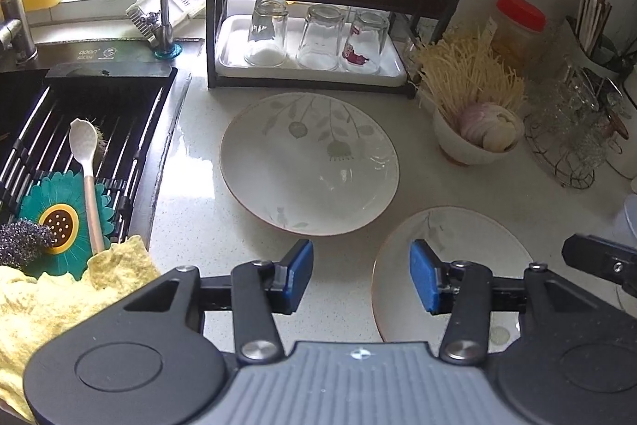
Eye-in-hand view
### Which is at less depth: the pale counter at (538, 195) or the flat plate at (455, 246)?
the flat plate

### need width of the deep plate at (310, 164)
7 inches

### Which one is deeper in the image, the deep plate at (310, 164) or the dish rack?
the dish rack

